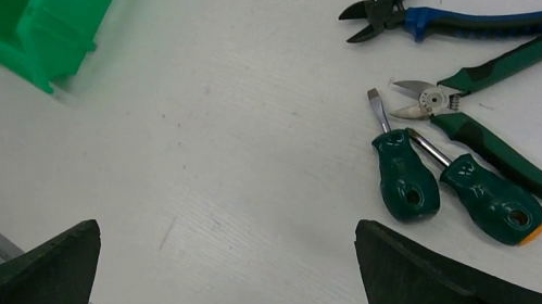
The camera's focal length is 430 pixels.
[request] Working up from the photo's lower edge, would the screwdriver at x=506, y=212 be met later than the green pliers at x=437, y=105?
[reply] no
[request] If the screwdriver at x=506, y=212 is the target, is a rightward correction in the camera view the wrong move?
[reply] no
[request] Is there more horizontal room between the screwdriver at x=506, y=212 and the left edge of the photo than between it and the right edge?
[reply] yes
